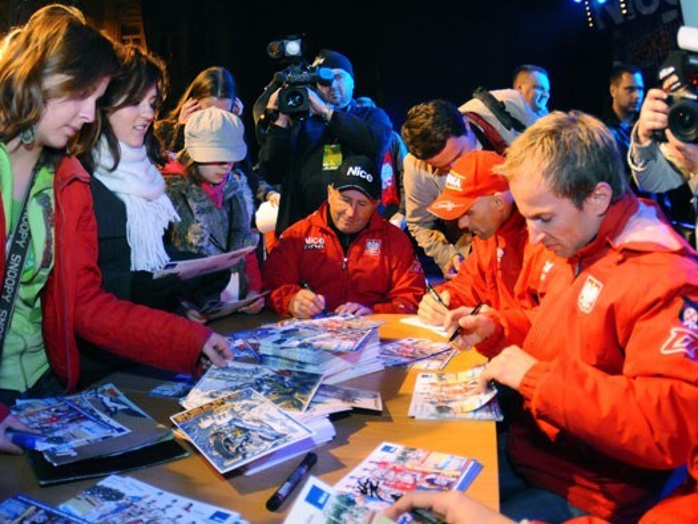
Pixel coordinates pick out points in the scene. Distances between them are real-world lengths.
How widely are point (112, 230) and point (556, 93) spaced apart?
19.9 ft

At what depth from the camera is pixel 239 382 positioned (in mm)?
1876

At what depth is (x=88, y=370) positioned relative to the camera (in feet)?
7.10

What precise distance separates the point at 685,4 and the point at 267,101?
84.1 inches

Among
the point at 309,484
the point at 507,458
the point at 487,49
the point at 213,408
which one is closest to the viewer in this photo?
the point at 309,484

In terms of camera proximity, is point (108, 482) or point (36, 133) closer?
point (108, 482)

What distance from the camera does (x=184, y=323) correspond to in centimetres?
189

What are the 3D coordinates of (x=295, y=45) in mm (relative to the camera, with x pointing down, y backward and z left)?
(-1136, -3633, 280)

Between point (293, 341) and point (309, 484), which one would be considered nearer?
point (309, 484)

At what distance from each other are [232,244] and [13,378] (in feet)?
5.08

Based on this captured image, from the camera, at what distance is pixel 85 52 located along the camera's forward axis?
1.69 metres

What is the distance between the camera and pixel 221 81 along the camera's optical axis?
3813mm

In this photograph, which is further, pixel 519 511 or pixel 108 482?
pixel 519 511

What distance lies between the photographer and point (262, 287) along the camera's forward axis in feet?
10.7

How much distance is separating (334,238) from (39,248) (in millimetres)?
1725

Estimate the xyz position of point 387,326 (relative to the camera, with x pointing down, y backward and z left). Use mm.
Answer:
(248, -2680, -148)

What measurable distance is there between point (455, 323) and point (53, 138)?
1322 mm

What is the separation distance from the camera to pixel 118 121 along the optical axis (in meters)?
2.23

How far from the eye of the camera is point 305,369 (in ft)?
6.62

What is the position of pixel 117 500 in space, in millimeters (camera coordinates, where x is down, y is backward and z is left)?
(462, -1322, 448)

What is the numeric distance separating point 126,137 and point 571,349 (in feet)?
5.02

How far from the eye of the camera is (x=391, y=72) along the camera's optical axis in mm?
6993

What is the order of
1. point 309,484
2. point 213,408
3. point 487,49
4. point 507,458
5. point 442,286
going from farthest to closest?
1. point 487,49
2. point 442,286
3. point 507,458
4. point 213,408
5. point 309,484
